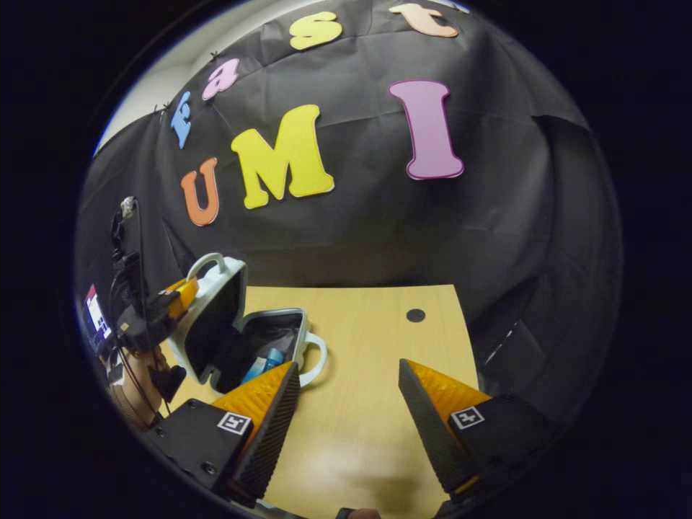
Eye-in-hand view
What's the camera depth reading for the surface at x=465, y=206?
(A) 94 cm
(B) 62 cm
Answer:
(B) 62 cm
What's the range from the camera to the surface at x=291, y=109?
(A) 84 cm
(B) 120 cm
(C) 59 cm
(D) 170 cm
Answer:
(C) 59 cm
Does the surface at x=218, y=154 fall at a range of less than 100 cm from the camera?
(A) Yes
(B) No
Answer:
(A) Yes
